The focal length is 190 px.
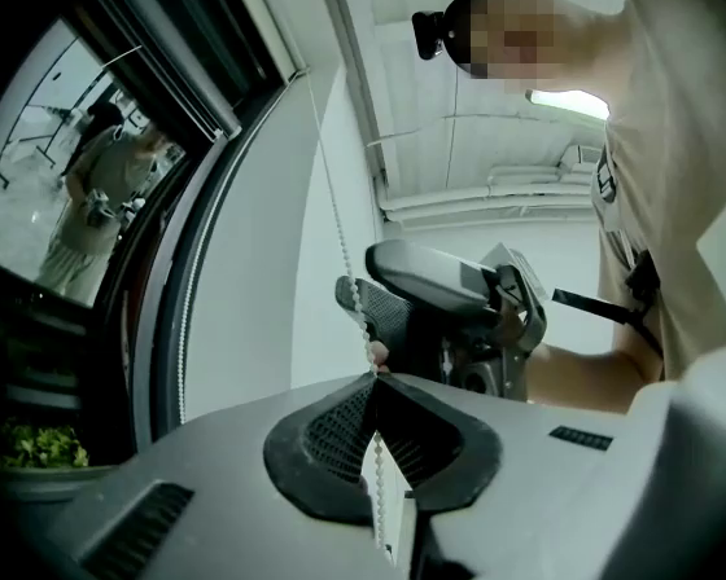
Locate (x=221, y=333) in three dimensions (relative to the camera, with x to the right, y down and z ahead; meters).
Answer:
(-0.221, 0.069, 0.270)

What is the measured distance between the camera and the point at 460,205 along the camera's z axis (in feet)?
5.28

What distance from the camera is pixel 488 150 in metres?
1.35

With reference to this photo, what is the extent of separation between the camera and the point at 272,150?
402 mm

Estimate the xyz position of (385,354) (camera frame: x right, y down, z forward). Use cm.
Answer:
(1.7, 4.8, 14.3)

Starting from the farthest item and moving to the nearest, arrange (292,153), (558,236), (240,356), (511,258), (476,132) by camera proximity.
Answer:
(558,236) > (476,132) > (292,153) > (240,356) > (511,258)

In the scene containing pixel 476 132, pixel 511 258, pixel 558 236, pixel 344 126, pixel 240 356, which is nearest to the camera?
pixel 511 258

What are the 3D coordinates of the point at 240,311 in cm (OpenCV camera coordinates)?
(-18.5, 3.4, 27.2)

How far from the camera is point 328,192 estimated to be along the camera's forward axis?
0.40m

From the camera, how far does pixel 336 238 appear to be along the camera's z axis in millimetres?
432

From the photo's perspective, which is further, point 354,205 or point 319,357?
point 354,205

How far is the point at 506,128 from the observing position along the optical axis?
1.10 m

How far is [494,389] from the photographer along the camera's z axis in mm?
114

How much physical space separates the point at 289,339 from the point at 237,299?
120 millimetres

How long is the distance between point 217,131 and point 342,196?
0.40m

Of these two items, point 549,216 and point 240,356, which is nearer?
point 240,356

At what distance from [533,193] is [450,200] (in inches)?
34.19

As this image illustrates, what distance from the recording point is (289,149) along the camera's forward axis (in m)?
0.38

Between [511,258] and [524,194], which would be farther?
[524,194]

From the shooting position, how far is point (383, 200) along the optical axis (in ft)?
5.38

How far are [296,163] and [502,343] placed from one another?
0.45m

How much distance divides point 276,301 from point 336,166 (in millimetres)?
431

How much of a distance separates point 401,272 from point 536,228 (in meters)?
2.56
